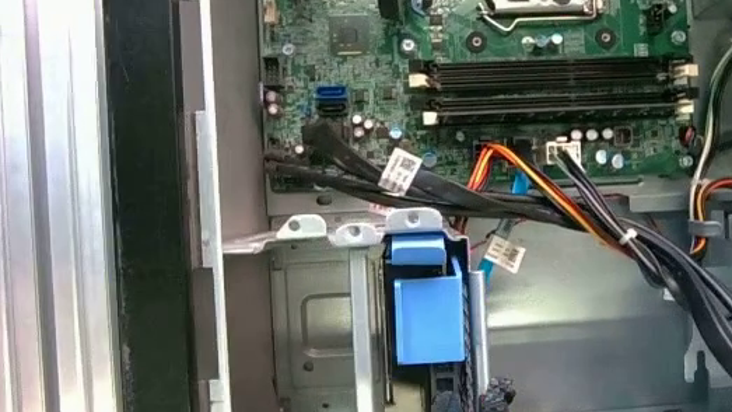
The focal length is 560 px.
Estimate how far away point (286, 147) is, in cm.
30.5
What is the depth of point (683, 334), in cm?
33.8
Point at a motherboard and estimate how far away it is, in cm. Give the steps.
Location: (456, 4)
Edges: (261, 18), (687, 18)
Size in the image = 687 - 261 = 426 px
Actual size ≈ 24.4 cm
Distance = focal length * actual size / size in the image = 560 * 24.4 / 426 = 32.1 cm
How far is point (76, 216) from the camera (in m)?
0.318
